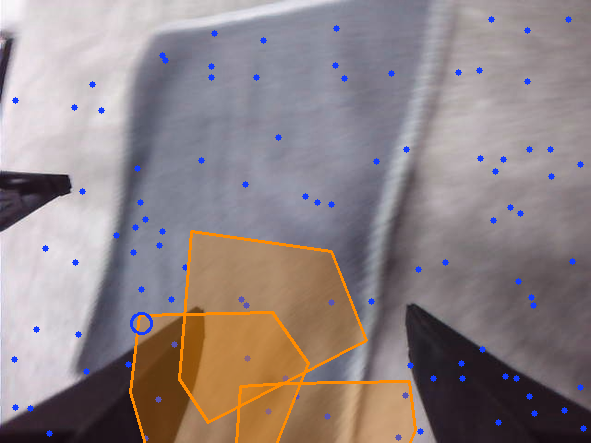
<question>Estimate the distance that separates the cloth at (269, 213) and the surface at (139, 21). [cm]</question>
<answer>About 25.7 centimeters</answer>
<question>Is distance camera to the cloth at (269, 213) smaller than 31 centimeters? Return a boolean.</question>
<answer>True</answer>
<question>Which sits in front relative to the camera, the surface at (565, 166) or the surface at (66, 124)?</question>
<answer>The surface at (565, 166)</answer>
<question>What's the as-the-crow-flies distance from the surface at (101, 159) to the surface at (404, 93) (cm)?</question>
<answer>About 30.2 centimeters</answer>
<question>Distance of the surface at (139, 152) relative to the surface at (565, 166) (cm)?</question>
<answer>About 28.4 centimeters</answer>
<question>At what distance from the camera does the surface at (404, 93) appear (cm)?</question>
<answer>About 16.5 centimeters</answer>
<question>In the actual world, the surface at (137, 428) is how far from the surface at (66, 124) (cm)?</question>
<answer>About 45.9 centimeters</answer>
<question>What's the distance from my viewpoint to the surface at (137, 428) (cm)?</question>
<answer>About 8.4 centimeters</answer>
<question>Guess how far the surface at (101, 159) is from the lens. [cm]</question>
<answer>About 37.2 centimeters</answer>
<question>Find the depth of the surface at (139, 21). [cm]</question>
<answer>About 36.0 centimeters</answer>
